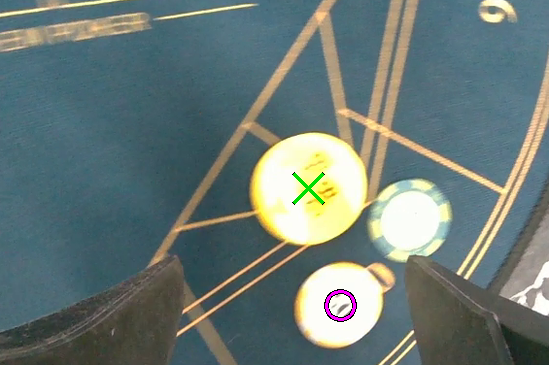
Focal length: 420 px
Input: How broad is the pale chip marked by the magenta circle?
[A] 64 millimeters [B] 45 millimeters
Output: [B] 45 millimeters
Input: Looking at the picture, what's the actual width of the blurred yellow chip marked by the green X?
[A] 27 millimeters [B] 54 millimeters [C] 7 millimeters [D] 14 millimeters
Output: [B] 54 millimeters
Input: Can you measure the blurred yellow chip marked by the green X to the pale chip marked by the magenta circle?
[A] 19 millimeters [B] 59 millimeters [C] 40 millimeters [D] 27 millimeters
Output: [B] 59 millimeters
